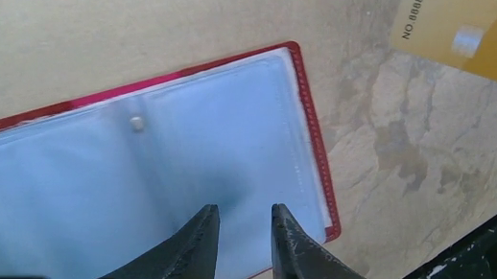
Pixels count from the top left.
Q: lateral offset of the gold card at (471, 12) from the end effector's fingertips.
[A] left 0.077 m [B] right 0.077 m
Answer: B
In which direction and by how much should the end effector translate sideways to align with the card holder at (145, 175)?
[A] right 0.041 m [B] left 0.041 m
Answer: B
